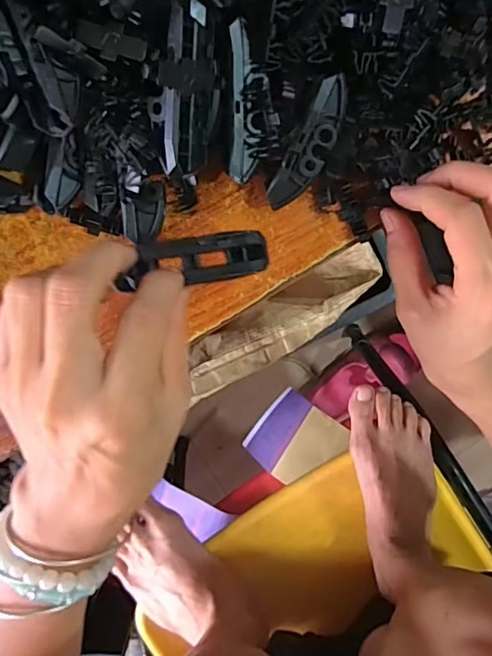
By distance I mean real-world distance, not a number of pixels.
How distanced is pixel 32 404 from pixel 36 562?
0.10 m

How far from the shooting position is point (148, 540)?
51.1 cm

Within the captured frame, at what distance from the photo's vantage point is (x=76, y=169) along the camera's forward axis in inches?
9.53

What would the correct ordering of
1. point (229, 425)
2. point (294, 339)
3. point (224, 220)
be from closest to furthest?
point (224, 220) < point (294, 339) < point (229, 425)

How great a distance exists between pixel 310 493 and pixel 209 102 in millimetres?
402

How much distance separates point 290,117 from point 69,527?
0.21 meters

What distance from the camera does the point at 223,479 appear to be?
904 mm

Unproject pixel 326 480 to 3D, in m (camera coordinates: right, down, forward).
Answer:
(0.083, 0.150, 0.500)

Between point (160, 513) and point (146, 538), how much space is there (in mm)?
25

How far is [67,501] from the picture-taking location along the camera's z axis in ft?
0.73

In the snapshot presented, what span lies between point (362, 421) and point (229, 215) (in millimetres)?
279

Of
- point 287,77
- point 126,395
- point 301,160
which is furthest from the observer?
point 301,160

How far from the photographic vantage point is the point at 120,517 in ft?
0.77

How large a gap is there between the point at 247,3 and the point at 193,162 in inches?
2.80

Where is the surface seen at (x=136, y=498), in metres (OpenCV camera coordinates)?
(-0.046, 0.073, 0.229)

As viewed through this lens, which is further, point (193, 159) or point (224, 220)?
point (224, 220)

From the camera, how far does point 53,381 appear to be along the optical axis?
0.607ft

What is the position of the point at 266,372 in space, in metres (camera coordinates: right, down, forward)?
(0.039, 0.076, 0.886)

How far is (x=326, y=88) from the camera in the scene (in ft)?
0.70

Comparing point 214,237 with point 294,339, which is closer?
point 214,237

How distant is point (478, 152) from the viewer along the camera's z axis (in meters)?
0.24

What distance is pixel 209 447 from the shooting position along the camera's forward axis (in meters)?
0.91

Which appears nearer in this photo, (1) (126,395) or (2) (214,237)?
(1) (126,395)
